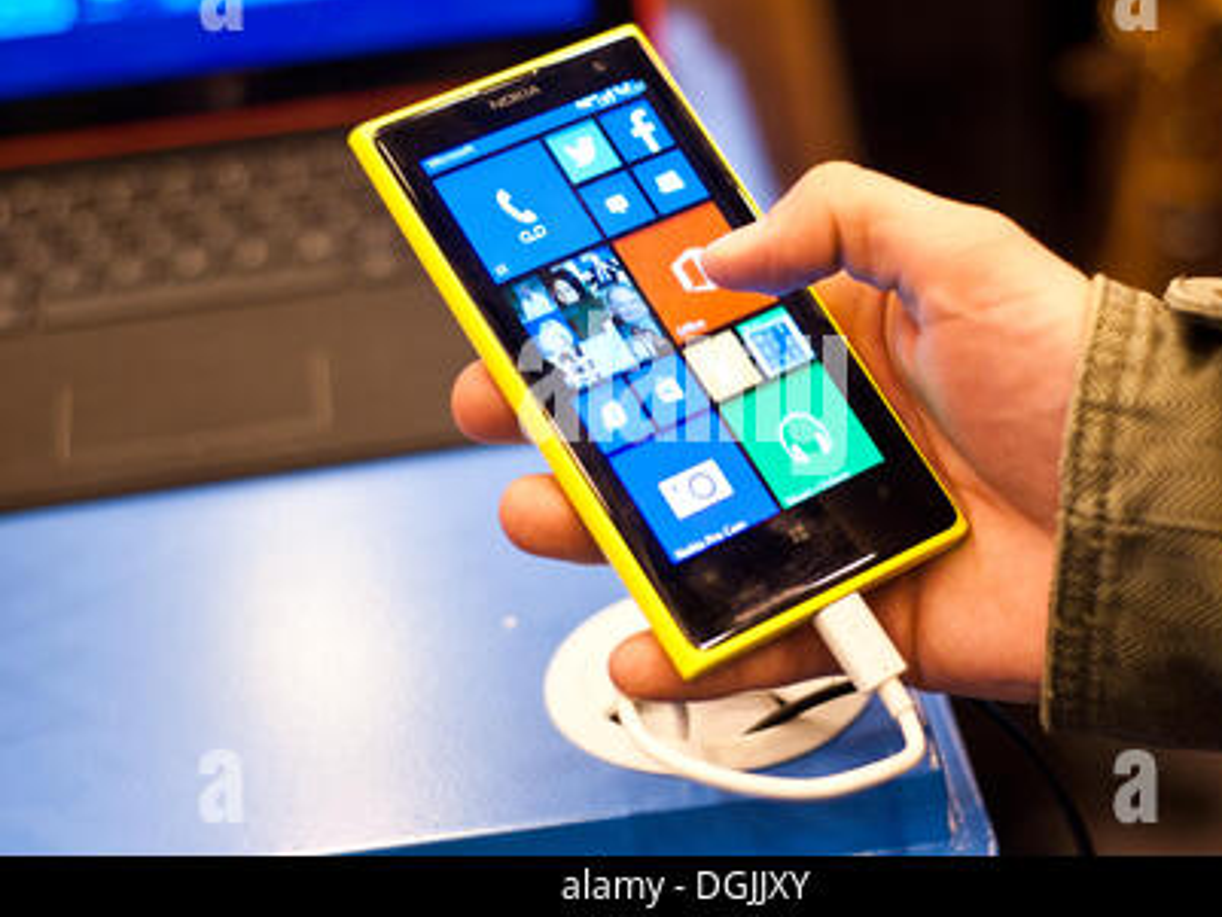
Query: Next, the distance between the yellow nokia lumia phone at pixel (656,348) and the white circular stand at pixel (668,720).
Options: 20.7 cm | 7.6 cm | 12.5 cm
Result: 7.6 cm
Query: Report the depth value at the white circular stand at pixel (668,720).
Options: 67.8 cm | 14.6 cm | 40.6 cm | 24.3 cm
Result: 40.6 cm
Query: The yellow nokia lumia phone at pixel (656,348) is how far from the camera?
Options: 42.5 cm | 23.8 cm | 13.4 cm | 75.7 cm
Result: 42.5 cm
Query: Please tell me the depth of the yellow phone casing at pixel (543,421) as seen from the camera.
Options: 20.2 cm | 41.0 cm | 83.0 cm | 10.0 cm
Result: 41.0 cm
